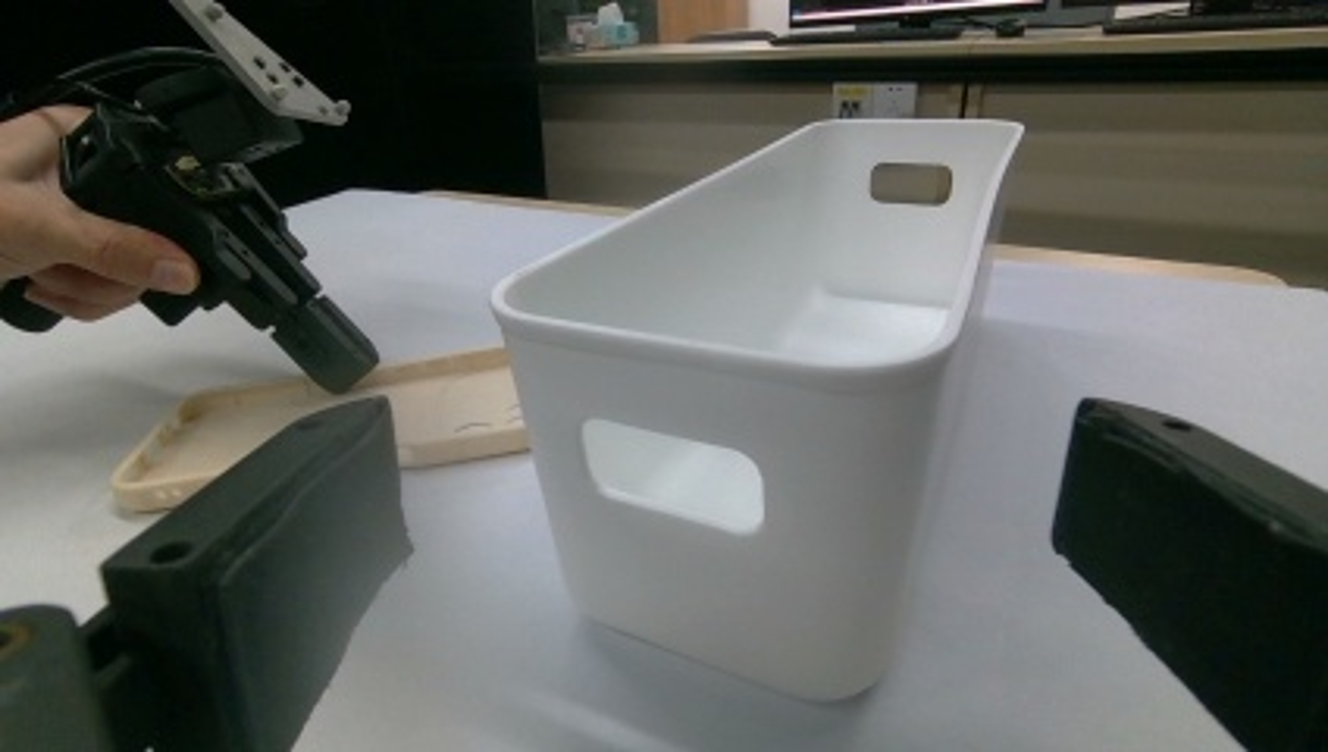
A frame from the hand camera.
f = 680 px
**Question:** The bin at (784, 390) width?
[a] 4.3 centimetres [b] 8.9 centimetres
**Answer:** b

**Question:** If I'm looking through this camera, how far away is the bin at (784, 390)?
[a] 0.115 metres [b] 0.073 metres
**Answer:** a

